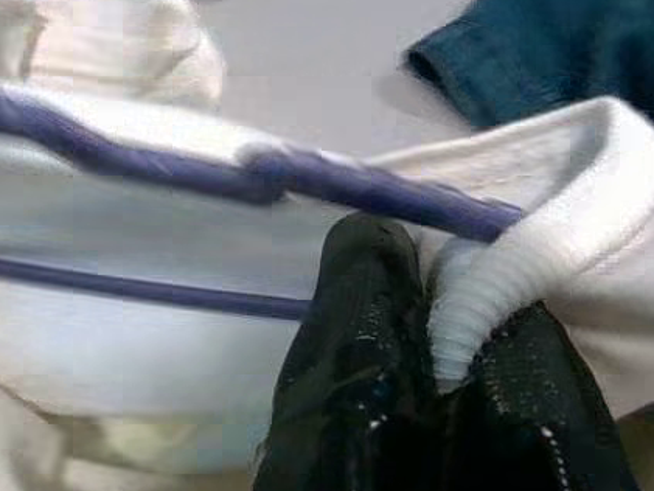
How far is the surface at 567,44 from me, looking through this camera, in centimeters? Its depth is about 29.8 cm.
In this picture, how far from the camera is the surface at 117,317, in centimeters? Depth: 13.0 cm.
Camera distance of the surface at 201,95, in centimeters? That's 30.6 cm.
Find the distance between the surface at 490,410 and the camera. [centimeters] 5.9 cm, roughly.
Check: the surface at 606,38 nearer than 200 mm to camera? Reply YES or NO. NO
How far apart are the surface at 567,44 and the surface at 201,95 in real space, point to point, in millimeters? 187 mm
